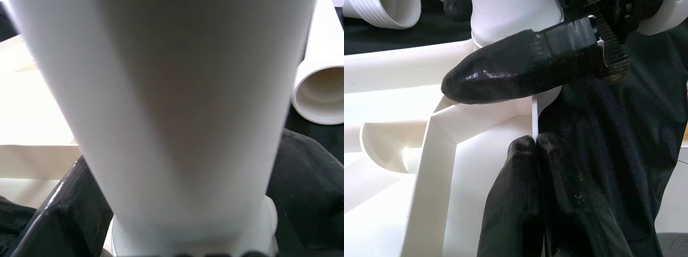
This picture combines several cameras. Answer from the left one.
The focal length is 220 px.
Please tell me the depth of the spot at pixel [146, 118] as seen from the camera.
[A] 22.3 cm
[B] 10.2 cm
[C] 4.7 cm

[C] 4.7 cm

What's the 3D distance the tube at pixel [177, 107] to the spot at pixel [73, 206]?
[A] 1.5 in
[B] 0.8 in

[A] 1.5 in

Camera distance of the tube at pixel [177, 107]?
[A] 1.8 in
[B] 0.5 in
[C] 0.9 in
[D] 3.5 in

[A] 1.8 in

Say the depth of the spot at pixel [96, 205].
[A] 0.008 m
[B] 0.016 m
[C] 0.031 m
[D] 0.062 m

[D] 0.062 m

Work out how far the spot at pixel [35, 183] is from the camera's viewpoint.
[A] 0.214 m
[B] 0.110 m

[A] 0.214 m

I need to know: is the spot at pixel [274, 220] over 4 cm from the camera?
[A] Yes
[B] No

[A] Yes

